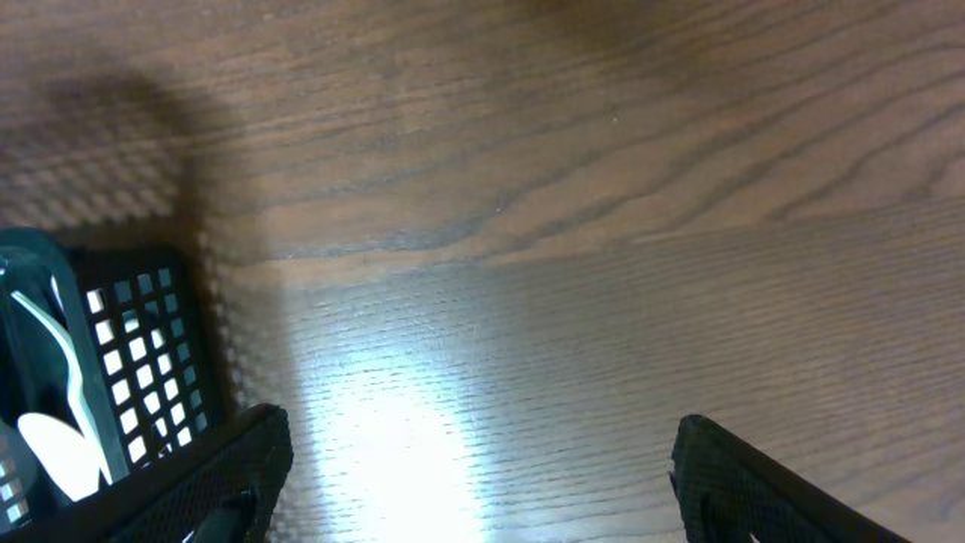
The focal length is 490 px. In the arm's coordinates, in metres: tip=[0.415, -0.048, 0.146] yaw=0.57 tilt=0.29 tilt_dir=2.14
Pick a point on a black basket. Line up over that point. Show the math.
Black basket: at (118, 294)
Spot straight below the gripper: (479, 295)
Offset right in the picture ≈ -0.147 m
Offset up in the picture ≈ 0.009 m
Picture right, in the arm's axes = (cos(yaw), sin(yaw)) = (cos(0.57), sin(0.57)) = (0.842, 0.540)
Picture up, in the arm's axes = (-sin(yaw), cos(yaw)) = (-0.540, 0.842)
Move = offset right × picture right + offset up × picture up = -0.147 × (0.842, 0.540) + 0.009 × (-0.540, 0.842) = (-0.129, -0.072) m
Target = tip + move = (0.415, -0.048) + (-0.129, -0.072) = (0.286, -0.120) m
Distance to move = √((-0.129)² + (-0.072)²) = 0.148 m
Lined up before moving (within 0.02 m)? 0.148 ≥ 0.02, so no
